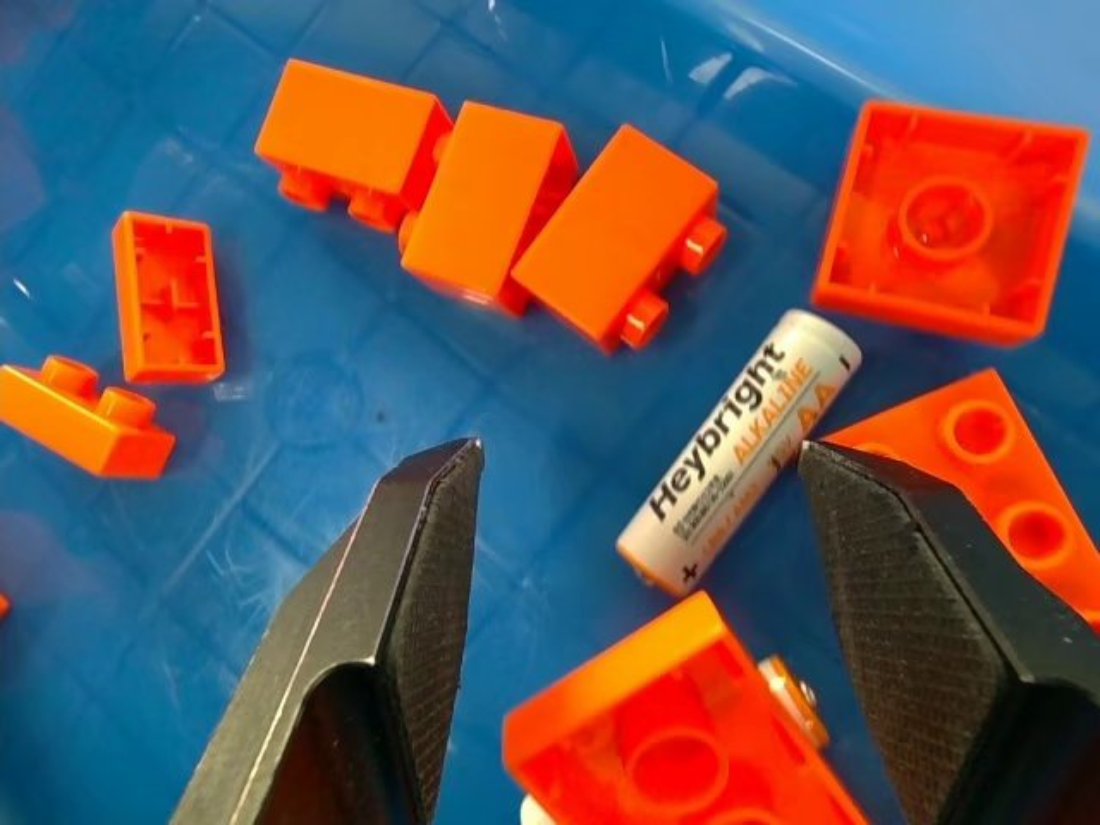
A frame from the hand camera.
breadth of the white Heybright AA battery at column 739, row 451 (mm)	16
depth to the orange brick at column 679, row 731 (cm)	9.4
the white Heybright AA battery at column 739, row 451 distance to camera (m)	0.117
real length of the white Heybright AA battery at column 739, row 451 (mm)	54
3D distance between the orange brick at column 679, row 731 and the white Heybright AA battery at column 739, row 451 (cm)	4.7
